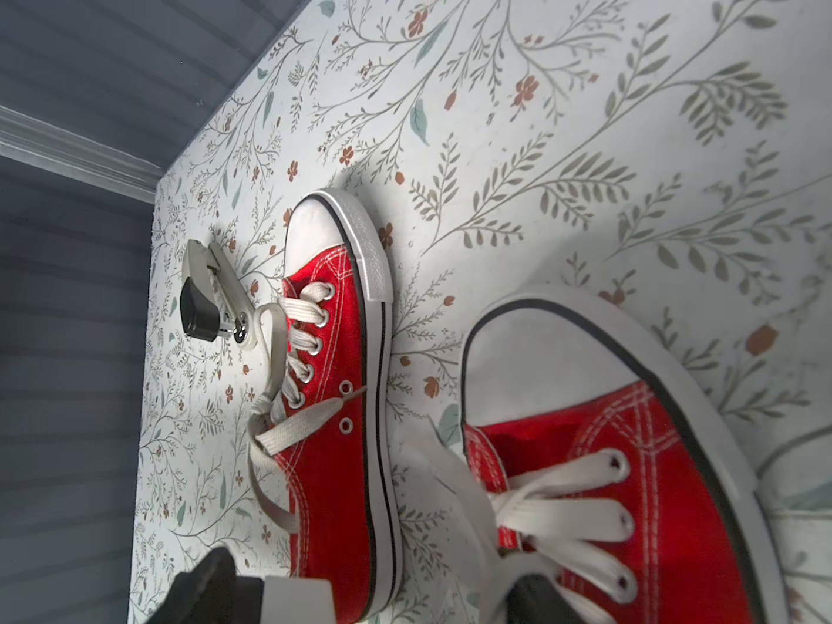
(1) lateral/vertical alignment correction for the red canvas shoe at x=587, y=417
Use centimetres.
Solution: 7.9cm to the right, 0.1cm up.
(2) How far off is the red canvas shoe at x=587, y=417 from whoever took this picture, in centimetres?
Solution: 14.4cm.
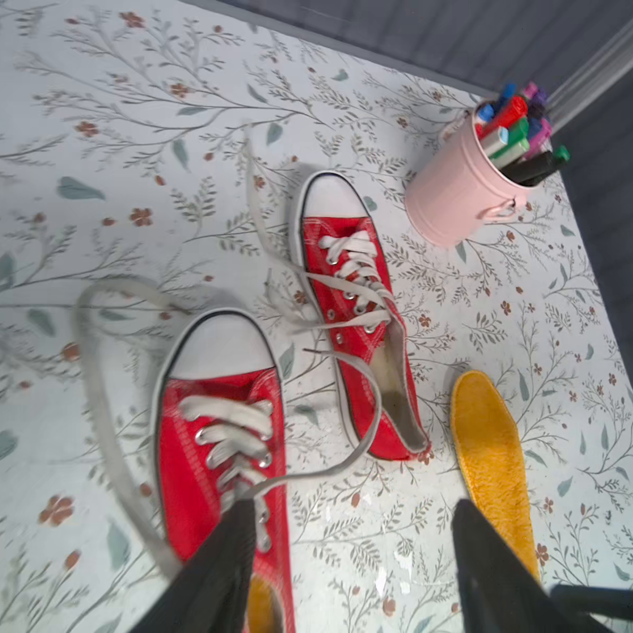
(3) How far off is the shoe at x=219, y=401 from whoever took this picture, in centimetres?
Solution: 22.5cm.
